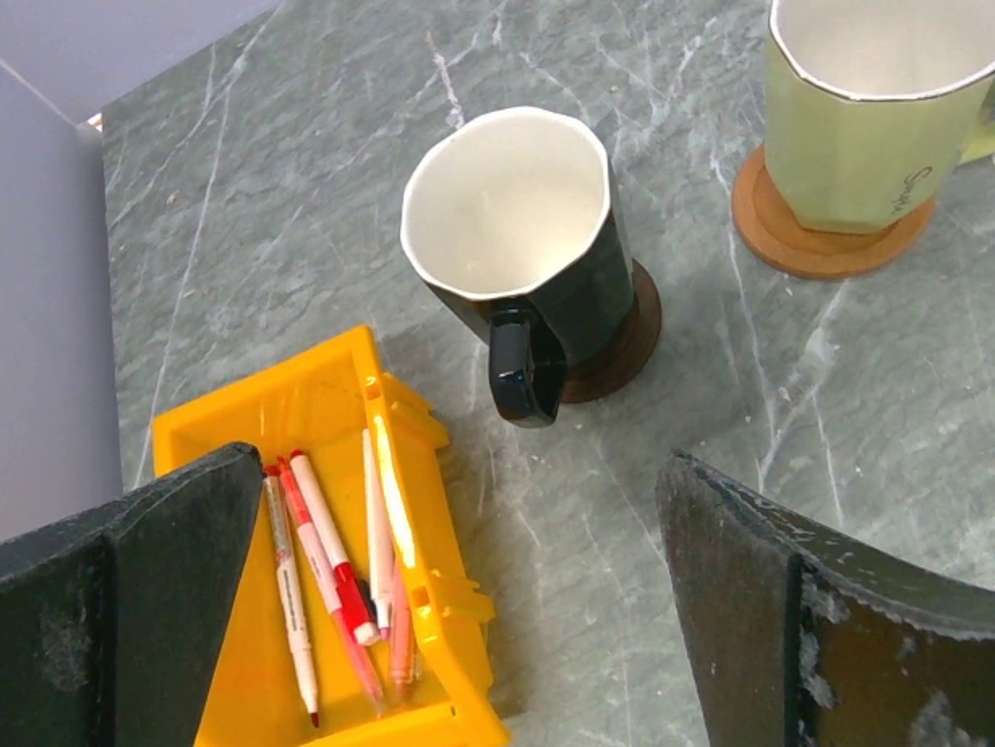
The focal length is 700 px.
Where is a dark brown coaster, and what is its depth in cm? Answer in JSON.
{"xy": [606, 371], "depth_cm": 34.5}
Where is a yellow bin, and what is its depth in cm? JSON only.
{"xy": [300, 407], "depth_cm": 34.5}
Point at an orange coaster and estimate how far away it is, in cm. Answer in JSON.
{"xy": [811, 253], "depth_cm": 33.1}
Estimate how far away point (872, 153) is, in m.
0.251
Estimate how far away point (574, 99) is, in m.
0.421
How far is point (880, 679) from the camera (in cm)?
6.6
